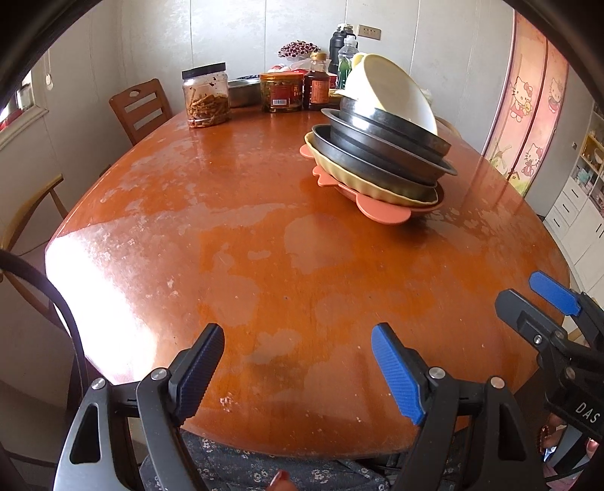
<question>Which of these is closer to the viewer: pixel column 144, row 333 or pixel column 338, row 238?</question>
<answer>pixel column 144, row 333</answer>
<question>Distance from camera to pixel column 285, row 398: does it exceed 10 inches? True or false?</question>
<answer>False</answer>
<question>I'm checking: pixel column 413, row 173 further than 20 inches from the camera? True or false?</question>
<answer>False</answer>
<question>Give me the range from the camera to pixel column 326, row 372. [inches] Leave out the unit.</question>
<answer>5.0</answer>
